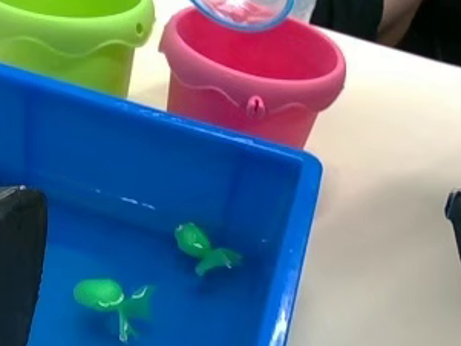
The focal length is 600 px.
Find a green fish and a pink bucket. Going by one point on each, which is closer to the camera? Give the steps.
Green fish: at (94, 294), depth ≈ 28.0 cm
Pink bucket: at (261, 84), depth ≈ 32.3 cm
Compare the depths: 28.0 < 32.3
Closer: green fish
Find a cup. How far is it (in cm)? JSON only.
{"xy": [91, 39], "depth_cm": 33.8}
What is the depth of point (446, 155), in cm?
49.0
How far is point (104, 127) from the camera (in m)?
0.31
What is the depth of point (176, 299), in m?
0.31
